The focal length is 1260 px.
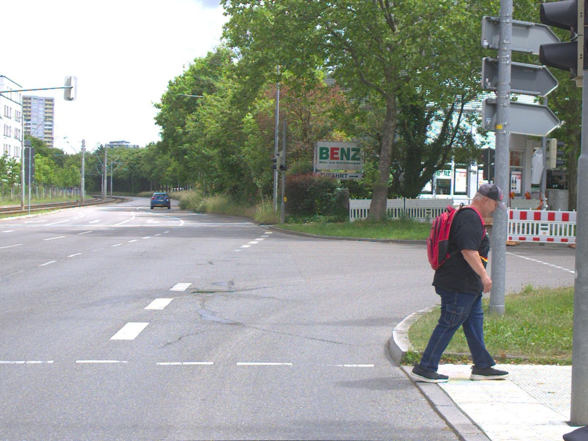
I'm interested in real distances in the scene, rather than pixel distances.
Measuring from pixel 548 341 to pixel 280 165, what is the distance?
4796 cm

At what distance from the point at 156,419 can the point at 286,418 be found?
0.89 meters

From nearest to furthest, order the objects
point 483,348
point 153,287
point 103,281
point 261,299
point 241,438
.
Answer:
point 241,438 → point 483,348 → point 261,299 → point 153,287 → point 103,281

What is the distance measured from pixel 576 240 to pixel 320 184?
1863 cm

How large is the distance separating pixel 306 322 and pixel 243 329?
2.91 feet

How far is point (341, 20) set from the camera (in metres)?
43.1

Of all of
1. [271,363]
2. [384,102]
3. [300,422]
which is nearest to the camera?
[300,422]

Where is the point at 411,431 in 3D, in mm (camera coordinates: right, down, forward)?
(762, 1368, 8229)

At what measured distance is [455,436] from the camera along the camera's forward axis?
803 centimetres

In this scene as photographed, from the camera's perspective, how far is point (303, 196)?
175ft

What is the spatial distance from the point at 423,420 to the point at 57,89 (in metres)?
45.8

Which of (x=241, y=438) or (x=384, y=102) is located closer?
(x=241, y=438)

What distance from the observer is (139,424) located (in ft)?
27.5

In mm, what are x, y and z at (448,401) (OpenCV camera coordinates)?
(1123, 1312, 9202)

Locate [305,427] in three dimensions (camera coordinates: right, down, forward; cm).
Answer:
(8, 136, 832)

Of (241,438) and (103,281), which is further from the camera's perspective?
(103,281)

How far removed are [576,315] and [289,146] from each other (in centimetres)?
4299

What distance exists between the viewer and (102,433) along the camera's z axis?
803 cm

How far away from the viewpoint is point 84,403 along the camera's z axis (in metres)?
9.08

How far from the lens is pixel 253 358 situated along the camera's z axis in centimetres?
1150

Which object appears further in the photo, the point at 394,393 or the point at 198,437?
the point at 394,393

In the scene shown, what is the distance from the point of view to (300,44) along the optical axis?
42.5 metres

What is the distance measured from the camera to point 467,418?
860 cm
